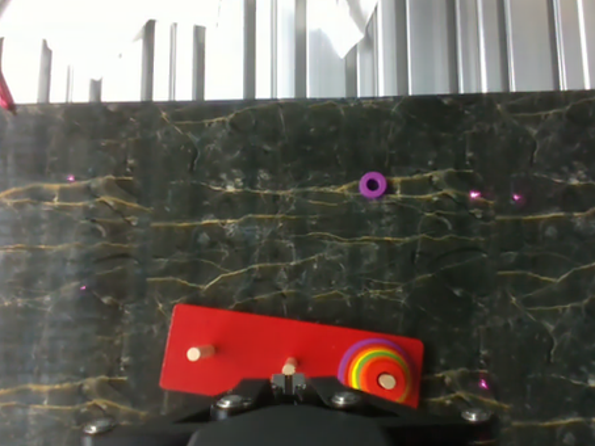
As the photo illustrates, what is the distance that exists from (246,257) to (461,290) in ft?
0.520

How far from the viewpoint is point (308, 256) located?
1.428 ft

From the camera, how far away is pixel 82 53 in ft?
1.513

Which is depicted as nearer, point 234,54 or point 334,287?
point 334,287

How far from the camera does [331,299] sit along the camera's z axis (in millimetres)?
430

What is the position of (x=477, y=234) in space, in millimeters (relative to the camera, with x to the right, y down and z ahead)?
(132, 8, 436)

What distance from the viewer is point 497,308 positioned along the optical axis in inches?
16.85

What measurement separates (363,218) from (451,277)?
0.077m

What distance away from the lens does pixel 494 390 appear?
1.377ft

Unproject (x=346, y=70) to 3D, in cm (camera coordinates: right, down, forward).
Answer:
(3.8, -11.9, 45.9)

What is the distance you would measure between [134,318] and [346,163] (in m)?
0.192

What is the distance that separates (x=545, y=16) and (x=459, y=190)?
0.158 m

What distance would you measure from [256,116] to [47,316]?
0.696 ft

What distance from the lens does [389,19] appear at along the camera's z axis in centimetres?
46.6

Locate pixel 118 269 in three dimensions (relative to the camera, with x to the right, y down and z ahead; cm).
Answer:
(-13.0, 3.4, 43.4)

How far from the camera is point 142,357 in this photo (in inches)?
16.72

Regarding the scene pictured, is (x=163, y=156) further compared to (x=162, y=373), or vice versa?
(x=163, y=156)

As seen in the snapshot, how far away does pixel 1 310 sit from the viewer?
43.1 cm

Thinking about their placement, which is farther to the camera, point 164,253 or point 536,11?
point 536,11

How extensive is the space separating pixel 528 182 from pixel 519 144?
0.098ft

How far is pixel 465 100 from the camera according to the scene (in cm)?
45.3
